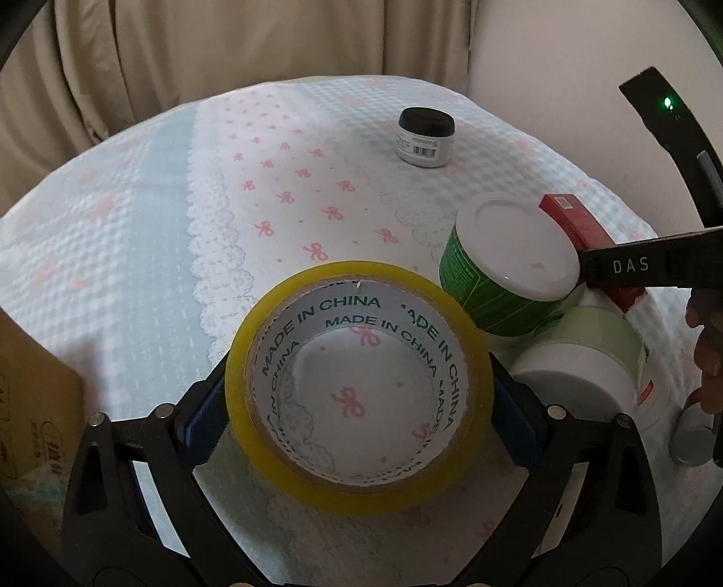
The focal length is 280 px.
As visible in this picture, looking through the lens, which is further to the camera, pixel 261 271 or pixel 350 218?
pixel 350 218

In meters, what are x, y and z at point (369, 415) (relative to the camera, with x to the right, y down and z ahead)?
(0.003, 0.053, 0.101)

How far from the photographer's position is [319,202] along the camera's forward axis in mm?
172

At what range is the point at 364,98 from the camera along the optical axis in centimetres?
35.2

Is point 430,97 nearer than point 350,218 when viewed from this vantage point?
No

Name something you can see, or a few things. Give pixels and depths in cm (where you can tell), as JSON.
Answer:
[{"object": "yellow tape roll", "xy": [289, 316], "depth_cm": 9.8}, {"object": "white lid", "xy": [505, 267]}, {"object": "cardboard box", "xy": [32, 393]}, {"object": "pale green jar", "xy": [583, 361]}]

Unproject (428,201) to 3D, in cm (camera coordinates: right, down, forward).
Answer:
(4.5, -5.5, 17.9)

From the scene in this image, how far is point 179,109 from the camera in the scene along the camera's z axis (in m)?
0.365

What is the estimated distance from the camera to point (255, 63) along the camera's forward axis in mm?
396

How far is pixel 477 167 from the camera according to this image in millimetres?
224

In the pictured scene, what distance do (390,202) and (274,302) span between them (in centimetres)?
11.0

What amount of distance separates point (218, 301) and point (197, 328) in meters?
0.017

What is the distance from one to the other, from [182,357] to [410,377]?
100mm

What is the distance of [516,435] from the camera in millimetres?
67

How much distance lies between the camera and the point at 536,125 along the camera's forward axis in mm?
474

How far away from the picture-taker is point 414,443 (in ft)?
0.309

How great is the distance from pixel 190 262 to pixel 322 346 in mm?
92
